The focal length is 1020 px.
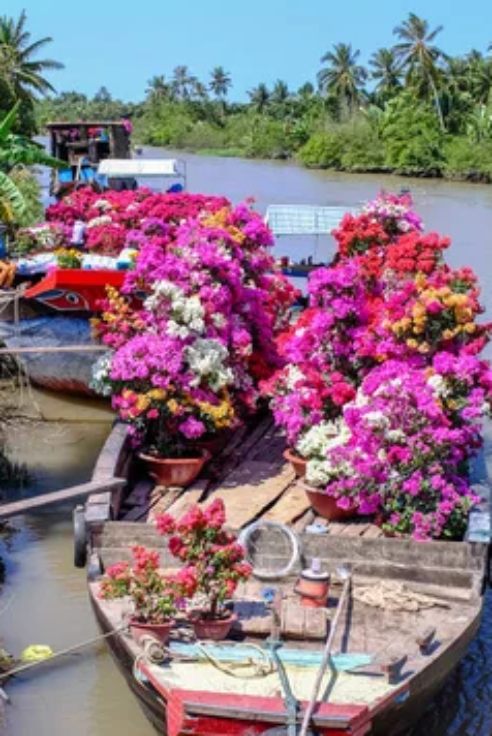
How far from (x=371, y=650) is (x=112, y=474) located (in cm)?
270

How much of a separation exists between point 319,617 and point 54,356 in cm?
759

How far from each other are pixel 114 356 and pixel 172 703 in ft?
13.6

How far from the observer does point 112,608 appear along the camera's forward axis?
581 cm

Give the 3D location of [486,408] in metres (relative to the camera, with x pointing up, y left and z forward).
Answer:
(-0.28, -1.69, 7.13)

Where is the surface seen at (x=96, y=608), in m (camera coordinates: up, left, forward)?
(-1.40, 0.87, 5.91)

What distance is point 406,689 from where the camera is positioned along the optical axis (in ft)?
16.2

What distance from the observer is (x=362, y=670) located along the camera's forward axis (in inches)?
205

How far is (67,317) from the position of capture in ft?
42.1

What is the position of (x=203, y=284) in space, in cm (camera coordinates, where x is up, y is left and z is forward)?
(71, 36, 864)

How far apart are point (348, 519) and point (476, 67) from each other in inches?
2404

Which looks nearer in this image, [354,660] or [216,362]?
[354,660]

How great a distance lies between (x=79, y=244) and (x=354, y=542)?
345 inches

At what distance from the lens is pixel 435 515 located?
21.9 ft

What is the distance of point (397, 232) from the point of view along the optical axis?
30.7ft

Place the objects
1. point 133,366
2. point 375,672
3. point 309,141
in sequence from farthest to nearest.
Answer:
point 309,141 → point 133,366 → point 375,672

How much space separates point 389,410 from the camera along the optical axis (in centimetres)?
703

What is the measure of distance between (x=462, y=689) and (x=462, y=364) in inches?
90.3

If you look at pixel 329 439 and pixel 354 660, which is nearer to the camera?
pixel 354 660

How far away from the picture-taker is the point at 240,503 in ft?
25.3

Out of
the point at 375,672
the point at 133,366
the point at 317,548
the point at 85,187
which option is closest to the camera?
the point at 375,672

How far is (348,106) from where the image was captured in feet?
243

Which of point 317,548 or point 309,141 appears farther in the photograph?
point 309,141
